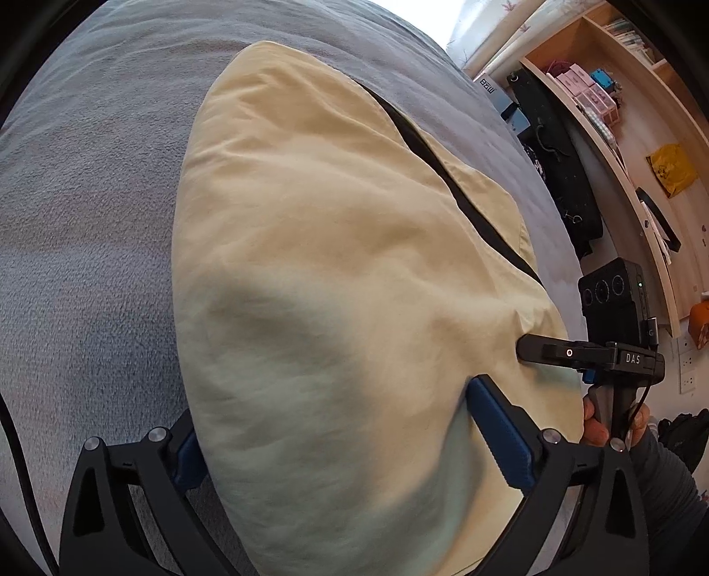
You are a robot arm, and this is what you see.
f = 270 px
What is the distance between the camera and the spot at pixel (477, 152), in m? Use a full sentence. The spot at pixel (477, 152) appears at a camera distance of 0.322 m.
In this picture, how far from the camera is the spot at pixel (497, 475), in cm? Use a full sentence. Measured from the camera, the spot at pixel (497, 475) is 9.4 cm away.
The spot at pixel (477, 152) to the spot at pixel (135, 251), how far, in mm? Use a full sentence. As the crow flies, the spot at pixel (477, 152) to the spot at pixel (135, 251) is 408 mm.
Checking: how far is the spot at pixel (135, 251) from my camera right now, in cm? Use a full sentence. From the lens, the spot at pixel (135, 251) is about 8.9 cm away.
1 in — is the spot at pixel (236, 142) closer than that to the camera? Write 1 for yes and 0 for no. 0
